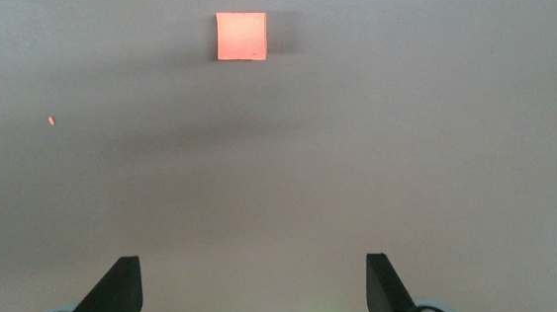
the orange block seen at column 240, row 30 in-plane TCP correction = 1.4 inches left; 5.4 inches up
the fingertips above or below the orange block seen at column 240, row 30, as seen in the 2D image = below
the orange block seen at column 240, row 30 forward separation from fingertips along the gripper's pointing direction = 13.9 inches
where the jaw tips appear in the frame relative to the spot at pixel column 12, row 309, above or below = above
